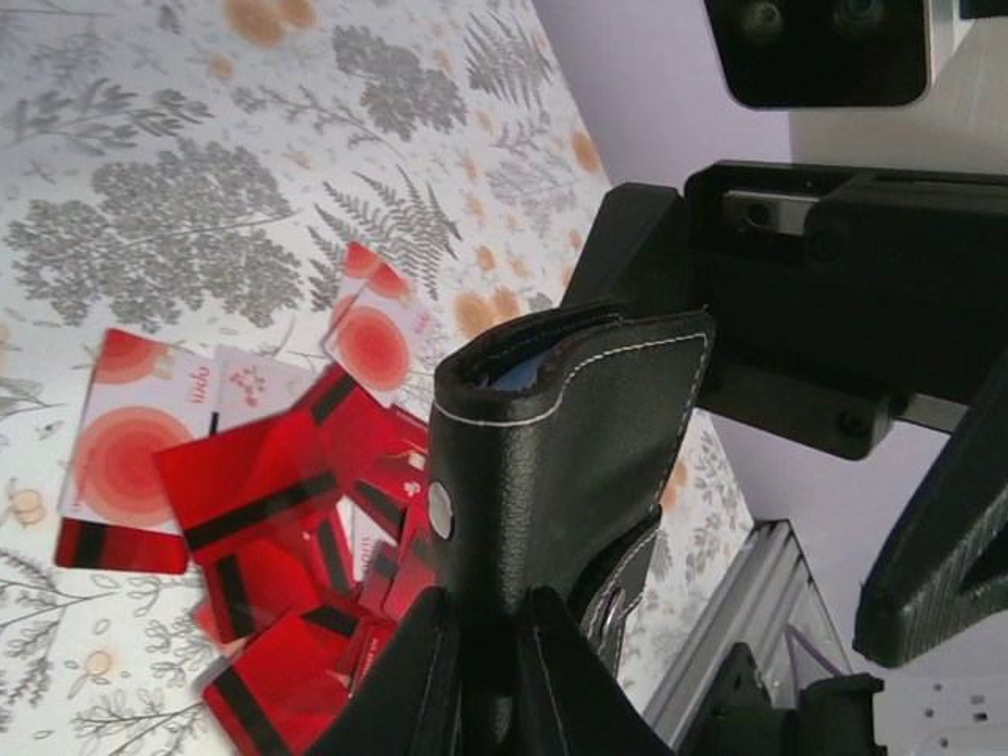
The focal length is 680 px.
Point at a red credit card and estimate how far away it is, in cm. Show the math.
Pixel: (96, 547)
Endpoints: (58, 541), (188, 561)
Apparent size = √((188 - 58)² + (561 - 541)²) = 132 px
Real size ≈ 5.2 cm
Depth = focal length × real size / apparent size = 680 × 5.2 / 132 = 26.8 cm
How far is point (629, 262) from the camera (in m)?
0.16
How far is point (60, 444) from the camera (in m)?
0.28
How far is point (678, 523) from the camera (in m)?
0.62
